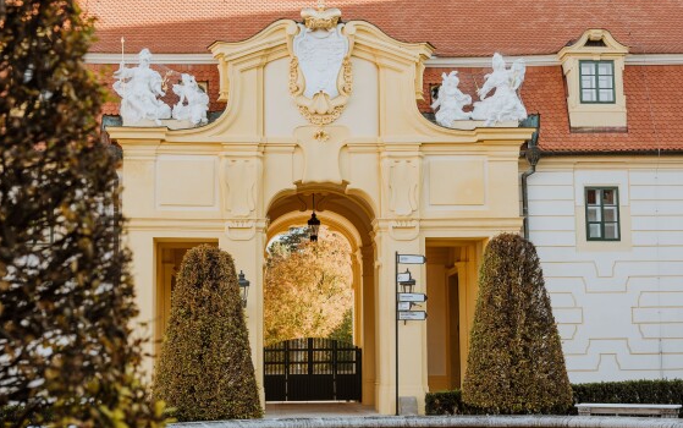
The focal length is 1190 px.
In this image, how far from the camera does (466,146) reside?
24603 millimetres

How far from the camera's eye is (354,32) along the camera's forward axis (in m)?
24.4

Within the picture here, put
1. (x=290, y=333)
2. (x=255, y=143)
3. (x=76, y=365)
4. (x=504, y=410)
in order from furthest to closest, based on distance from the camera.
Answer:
1. (x=290, y=333)
2. (x=255, y=143)
3. (x=504, y=410)
4. (x=76, y=365)

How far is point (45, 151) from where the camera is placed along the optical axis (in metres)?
6.03

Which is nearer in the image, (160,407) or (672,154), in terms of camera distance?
(160,407)

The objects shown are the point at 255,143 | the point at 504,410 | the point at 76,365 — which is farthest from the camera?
the point at 255,143

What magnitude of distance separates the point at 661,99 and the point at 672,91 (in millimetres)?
343

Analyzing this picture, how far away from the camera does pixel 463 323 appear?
26.5 metres

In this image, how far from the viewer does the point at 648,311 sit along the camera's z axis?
1007 inches

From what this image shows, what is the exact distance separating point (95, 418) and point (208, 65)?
825 inches

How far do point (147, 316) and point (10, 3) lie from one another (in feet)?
57.5

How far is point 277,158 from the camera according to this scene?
80.2ft

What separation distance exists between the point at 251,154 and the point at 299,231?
39.8 m

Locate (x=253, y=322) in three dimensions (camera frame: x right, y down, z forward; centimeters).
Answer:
(-178, 219, 2411)

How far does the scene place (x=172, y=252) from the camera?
2772 cm

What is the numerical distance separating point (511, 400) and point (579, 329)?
24.8ft

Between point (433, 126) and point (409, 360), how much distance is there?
4.81 meters

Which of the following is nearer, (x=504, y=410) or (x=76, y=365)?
(x=76, y=365)

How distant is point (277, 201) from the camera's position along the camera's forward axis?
25992mm

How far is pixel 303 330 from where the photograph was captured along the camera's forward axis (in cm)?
4552

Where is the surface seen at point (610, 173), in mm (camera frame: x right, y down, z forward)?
(5867, -894, 25943)

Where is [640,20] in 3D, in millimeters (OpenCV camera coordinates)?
(7223, -4673, 28616)

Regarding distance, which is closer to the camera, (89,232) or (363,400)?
(89,232)
